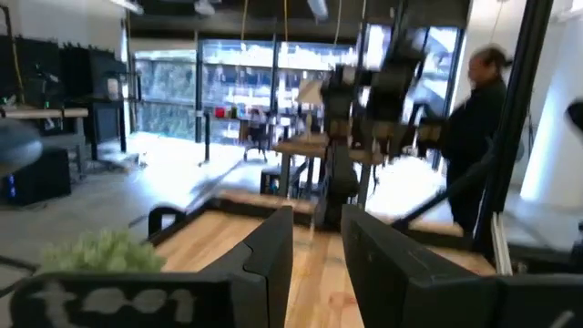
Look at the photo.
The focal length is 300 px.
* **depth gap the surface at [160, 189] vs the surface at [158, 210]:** 279 cm
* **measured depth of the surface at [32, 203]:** 283 cm
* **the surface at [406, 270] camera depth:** 6 cm
